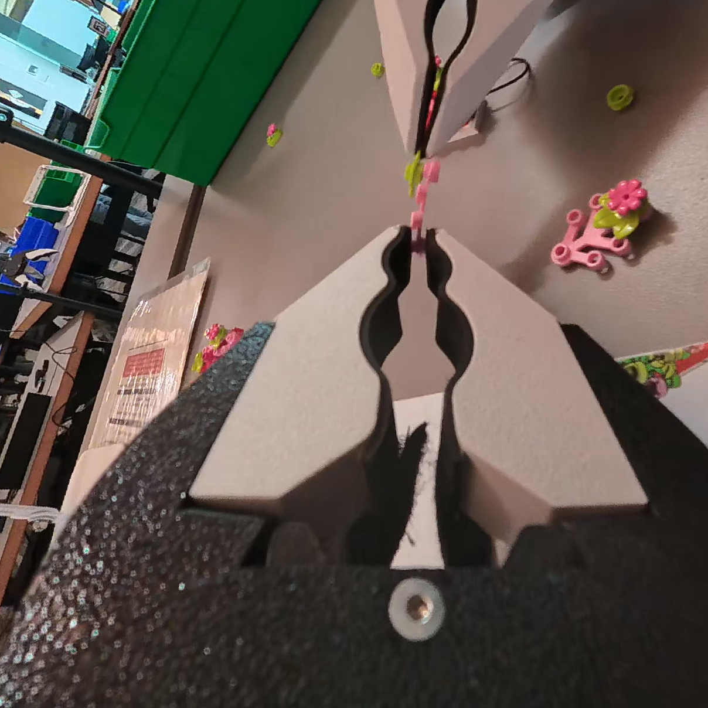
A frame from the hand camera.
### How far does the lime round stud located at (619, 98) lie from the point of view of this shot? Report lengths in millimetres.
~129 millimetres

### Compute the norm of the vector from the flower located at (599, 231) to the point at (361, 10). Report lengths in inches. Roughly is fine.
~11 inches

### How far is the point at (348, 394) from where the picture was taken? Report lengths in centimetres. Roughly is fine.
~8 centimetres

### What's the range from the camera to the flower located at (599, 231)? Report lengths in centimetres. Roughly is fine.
~13 centimetres

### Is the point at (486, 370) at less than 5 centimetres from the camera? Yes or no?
no

